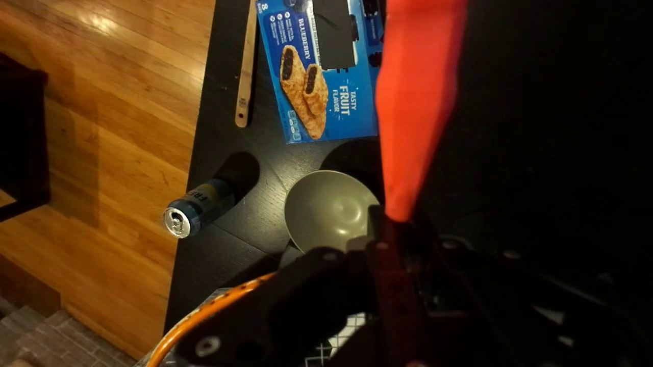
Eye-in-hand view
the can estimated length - 13 centimetres
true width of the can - 6 centimetres
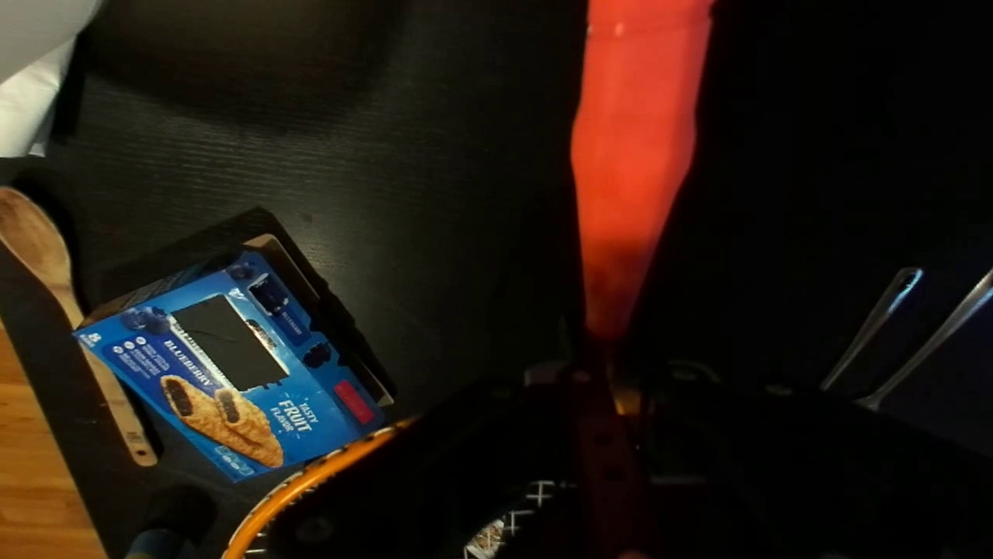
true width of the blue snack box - 20 centimetres
